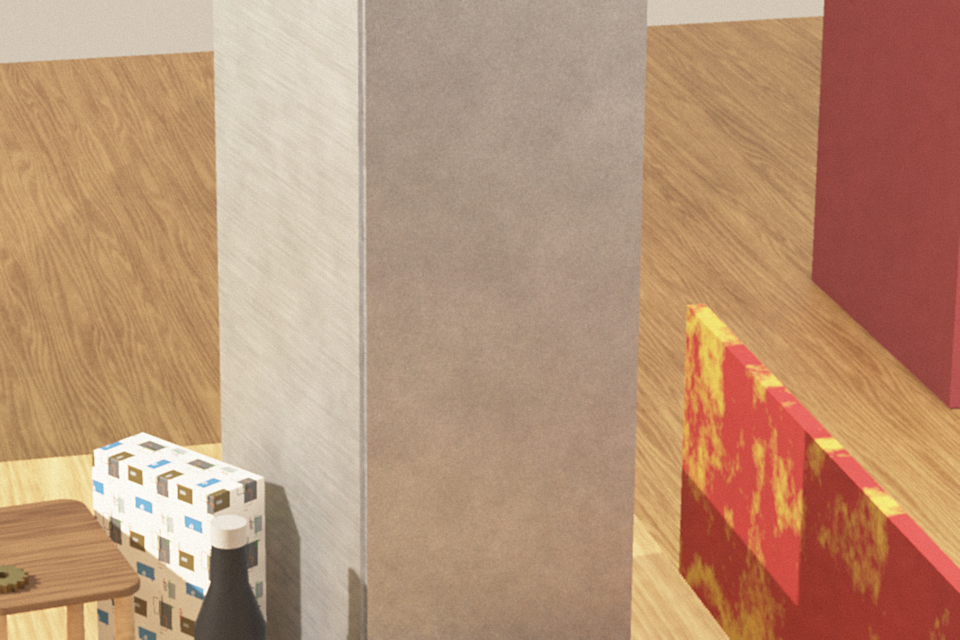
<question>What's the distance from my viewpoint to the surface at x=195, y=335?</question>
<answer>approximately 18.3 feet</answer>
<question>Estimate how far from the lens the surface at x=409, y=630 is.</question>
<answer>approximately 8.9 feet</answer>
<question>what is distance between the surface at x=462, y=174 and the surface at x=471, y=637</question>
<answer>approximately 1.3 feet</answer>
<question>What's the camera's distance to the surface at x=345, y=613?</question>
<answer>approximately 8.9 feet</answer>
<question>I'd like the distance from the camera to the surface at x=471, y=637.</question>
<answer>approximately 8.9 feet</answer>
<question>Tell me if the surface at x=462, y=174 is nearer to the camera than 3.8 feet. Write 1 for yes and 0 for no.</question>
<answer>0</answer>
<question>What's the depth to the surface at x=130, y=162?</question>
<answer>approximately 21.4 feet</answer>
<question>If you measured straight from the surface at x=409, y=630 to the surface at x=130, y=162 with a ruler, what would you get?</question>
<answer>approximately 12.9 feet</answer>
